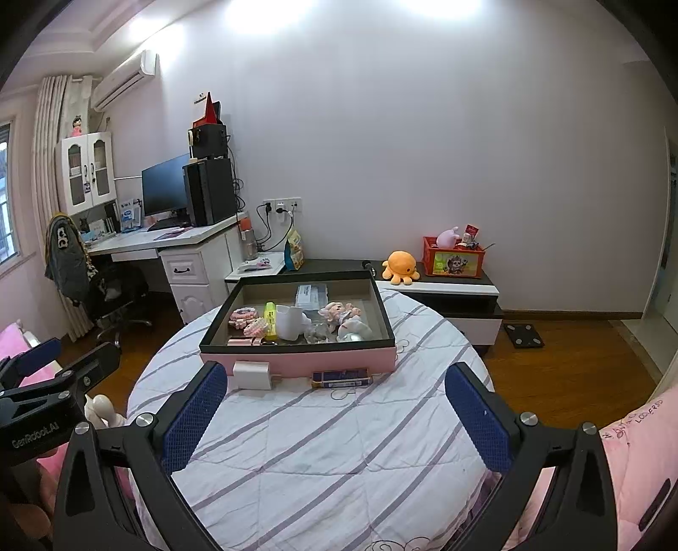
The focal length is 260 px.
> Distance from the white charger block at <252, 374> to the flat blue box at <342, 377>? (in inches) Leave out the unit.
4.8
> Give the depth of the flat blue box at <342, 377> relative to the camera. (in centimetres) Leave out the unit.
33.9
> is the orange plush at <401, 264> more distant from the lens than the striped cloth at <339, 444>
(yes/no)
yes
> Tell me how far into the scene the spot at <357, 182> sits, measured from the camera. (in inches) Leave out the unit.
54.8
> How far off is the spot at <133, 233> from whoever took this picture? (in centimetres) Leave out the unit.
153.7
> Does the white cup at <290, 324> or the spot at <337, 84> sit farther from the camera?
spot at <337, 84>
